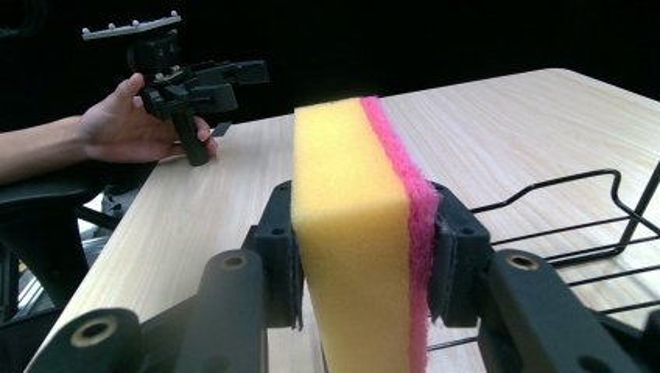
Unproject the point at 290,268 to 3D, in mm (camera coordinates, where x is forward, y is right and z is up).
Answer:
(70, -8, -17)

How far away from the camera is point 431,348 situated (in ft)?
0.598

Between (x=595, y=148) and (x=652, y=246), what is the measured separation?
5.14 inches

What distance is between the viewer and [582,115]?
1.220 feet

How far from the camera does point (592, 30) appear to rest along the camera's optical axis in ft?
2.743

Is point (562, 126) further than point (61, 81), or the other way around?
point (61, 81)

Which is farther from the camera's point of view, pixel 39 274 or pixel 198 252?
pixel 39 274

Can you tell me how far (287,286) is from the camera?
2.83 inches

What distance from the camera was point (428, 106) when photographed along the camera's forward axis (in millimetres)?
457

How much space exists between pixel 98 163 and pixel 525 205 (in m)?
0.481

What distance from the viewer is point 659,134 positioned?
0.320m

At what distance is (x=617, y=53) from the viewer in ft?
2.860

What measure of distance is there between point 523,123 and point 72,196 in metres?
0.523

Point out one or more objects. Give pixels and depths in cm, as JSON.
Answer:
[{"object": "sponge", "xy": [361, 233], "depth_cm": 6.1}]

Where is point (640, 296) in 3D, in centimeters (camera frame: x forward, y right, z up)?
(19.3, 17.8, -6.3)

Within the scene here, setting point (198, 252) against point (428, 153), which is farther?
point (428, 153)

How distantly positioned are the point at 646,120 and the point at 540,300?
16.42 inches

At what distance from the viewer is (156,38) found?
0.339 m
